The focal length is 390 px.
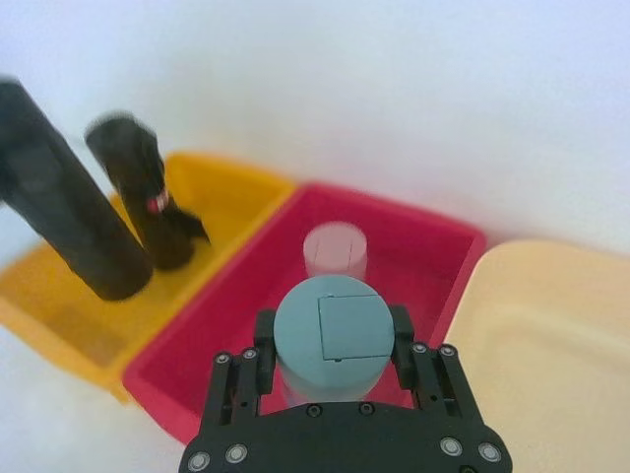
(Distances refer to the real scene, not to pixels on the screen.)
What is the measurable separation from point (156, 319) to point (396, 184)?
229 mm

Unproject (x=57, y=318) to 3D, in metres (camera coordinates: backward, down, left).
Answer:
(-0.380, 0.081, 0.253)

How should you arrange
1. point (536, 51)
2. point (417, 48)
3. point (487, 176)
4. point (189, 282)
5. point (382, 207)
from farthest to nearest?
point (189, 282), point (382, 207), point (487, 176), point (417, 48), point (536, 51)

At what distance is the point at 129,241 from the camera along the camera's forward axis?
1.068ft

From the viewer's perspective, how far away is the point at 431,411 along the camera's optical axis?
0.117 m

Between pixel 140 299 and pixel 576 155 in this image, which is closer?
pixel 576 155

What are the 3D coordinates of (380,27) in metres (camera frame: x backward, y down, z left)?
(-0.269, -0.146, -0.047)

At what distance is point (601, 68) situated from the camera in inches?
8.65

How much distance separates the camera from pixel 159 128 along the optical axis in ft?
1.599

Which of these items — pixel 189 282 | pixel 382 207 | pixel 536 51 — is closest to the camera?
pixel 536 51

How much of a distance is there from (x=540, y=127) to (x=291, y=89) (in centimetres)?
20.0

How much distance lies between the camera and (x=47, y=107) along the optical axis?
61.2 centimetres

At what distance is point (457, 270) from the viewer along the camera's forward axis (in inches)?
13.84

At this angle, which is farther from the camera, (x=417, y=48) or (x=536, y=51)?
(x=417, y=48)

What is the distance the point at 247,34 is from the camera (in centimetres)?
32.7

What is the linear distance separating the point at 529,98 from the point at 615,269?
0.466 feet

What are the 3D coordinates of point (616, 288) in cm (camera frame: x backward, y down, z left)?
(-28.5, 3.8, -22.6)

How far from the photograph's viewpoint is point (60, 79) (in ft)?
1.758

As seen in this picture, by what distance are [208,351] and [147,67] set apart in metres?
0.317

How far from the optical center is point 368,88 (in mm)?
303

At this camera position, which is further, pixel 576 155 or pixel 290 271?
pixel 290 271

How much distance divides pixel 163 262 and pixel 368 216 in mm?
216

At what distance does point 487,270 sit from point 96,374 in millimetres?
290
